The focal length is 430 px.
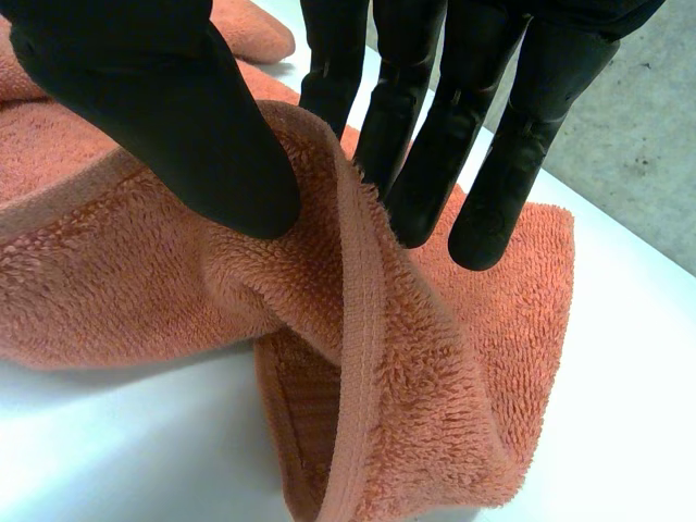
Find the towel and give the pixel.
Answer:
[413,380]

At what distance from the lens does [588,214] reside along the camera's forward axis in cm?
54.6

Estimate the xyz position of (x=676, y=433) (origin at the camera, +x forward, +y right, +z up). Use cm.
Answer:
(30.1, 23.6, -12.5)

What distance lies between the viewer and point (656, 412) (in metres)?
0.308

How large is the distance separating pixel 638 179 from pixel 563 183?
90 mm

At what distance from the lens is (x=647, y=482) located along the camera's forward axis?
263 mm

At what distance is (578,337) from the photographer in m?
0.339

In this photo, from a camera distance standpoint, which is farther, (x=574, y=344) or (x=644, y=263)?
(x=644, y=263)

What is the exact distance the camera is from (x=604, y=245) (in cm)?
49.1

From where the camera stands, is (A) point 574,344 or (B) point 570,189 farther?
(B) point 570,189

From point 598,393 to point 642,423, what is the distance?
0.034 metres

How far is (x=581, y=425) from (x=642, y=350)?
129 millimetres

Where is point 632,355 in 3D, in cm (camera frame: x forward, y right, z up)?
(34.7, 23.6, -8.0)

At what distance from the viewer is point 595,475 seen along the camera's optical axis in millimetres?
253

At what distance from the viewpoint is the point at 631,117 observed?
0.543 meters

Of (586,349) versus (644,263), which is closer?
(586,349)

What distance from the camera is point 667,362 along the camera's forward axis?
1.173ft

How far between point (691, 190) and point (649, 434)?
37.6 centimetres
